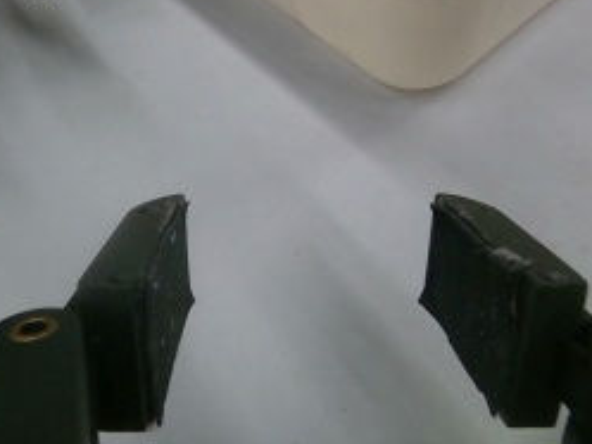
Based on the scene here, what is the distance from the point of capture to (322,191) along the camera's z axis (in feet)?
0.550

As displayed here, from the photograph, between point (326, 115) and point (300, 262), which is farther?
point (326, 115)

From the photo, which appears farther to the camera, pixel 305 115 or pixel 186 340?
pixel 305 115

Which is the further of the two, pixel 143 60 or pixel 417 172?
pixel 143 60

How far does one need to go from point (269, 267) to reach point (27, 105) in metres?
0.126

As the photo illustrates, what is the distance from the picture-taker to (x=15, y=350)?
0.206 feet

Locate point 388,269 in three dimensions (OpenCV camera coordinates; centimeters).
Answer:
(2.7, 1.4, 15.2)

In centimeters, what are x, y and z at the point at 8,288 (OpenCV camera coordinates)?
(-9.3, 2.2, 16.4)

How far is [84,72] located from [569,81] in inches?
7.21

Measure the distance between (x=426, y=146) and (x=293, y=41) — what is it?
71mm

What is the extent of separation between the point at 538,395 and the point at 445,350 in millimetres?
63

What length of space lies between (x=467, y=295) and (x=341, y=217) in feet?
0.249

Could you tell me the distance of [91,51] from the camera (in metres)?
0.214

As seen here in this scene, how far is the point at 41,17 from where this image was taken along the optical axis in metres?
0.230

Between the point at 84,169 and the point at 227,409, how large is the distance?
10.1cm

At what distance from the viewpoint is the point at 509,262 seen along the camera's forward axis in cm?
7.7

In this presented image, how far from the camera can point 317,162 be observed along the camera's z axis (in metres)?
0.173

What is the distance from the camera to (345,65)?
0.633 feet

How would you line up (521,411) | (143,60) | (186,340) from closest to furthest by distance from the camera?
(521,411), (186,340), (143,60)

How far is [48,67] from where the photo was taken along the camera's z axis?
0.213 m

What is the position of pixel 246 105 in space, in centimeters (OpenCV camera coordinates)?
(-1.8, -4.3, 18.9)

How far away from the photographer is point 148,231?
85mm

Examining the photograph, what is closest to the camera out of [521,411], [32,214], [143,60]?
[521,411]
